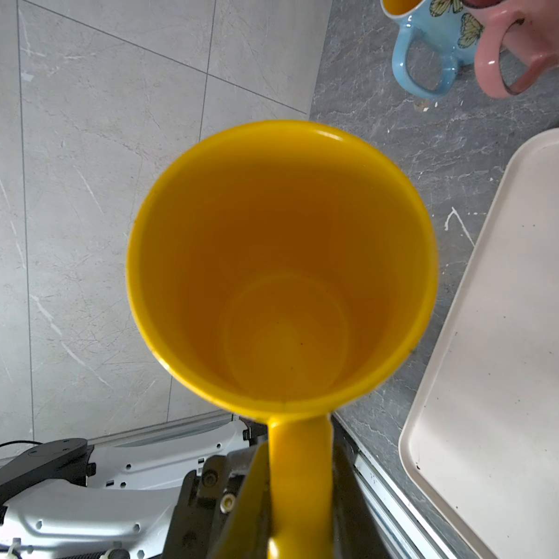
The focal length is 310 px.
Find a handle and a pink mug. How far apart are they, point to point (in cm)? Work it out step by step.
Handle: at (300, 441), depth ≈ 7.4 cm
Pink mug: at (526, 26), depth ≈ 22.8 cm
Gap across the image ≈ 26.5 cm
Depth gap = 22.8 - 7.4 = 15.4 cm
Total distance = √(gap across the image² + depth gap²) = √(26.5² + 15.4²) = 30.6 cm
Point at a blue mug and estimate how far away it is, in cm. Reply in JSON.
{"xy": [436, 22], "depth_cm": 28.2}
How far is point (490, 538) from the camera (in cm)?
32.0
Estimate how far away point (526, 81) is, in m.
0.25
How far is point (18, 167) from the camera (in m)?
0.47
